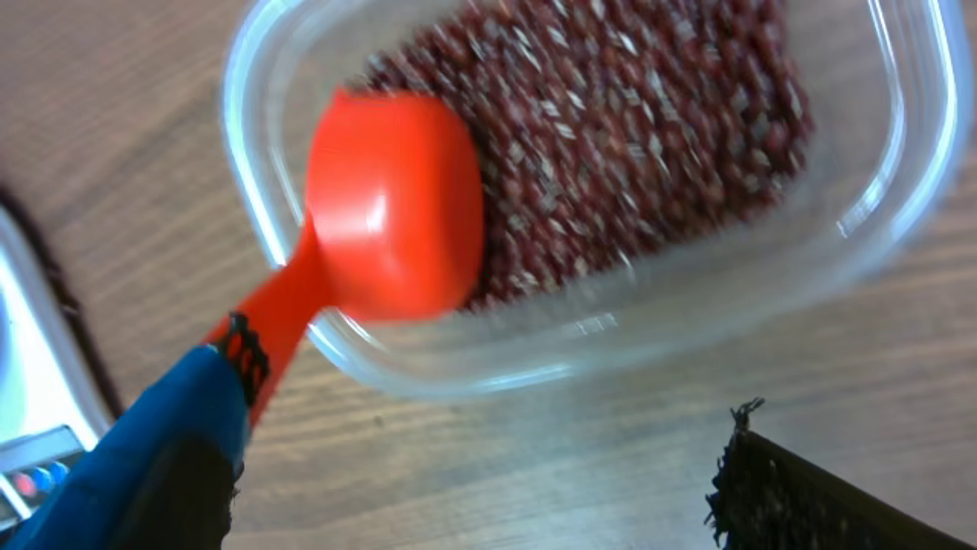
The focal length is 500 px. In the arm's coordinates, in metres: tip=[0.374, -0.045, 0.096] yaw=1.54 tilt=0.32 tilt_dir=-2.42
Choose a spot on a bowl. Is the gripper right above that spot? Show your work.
Bowl: pixel (880, 52)
Where the gripper would land: (543, 310)
Offset right in the image: about 0.102 m
Offset up in the image: about 0.090 m
Image right, in the arm's axes = (cos(yaw), sin(yaw)) = (cos(1.54), sin(1.54)) = (0.031, 1.000)
Image up, in the arm's axes = (-sin(yaw), cos(yaw)) = (-1.000, 0.031)
Move = offset right * image right + offset up * image up = 0.102 * (0.031, 1.000) + 0.090 * (-1.000, 0.031) = (-0.087, 0.105) m
Goal = tip + move = (0.374, -0.045) + (-0.087, 0.105) = (0.287, 0.060) m
Distance to move = sqrt((-0.087)^2 + 0.105^2) = 0.136 m
Lined up (within 0.02 m)? 0.136 >= 0.02, so no
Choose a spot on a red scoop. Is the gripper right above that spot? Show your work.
Red scoop: pixel (385, 223)
Where the gripper would land: (543, 310)
Offset right in the image: about -0.033 m
Offset up in the image: about 0.040 m
Image right, in the arm's axes = (cos(yaw), sin(yaw)) = (cos(1.54), sin(1.54)) = (0.031, 1.000)
Image up, in the arm's axes = (-sin(yaw), cos(yaw)) = (-1.000, 0.031)
Move = offset right * image right + offset up * image up = -0.033 * (0.031, 1.000) + 0.040 * (-1.000, 0.031) = (-0.041, -0.032) m
Goal = tip + move = (0.374, -0.045) + (-0.041, -0.032) = (0.333, -0.077) m
Distance to move = sqrt((-0.041)^2 + (-0.032)^2) = 0.052 m
Lined up (within 0.02 m)? 0.052 >= 0.02, so no
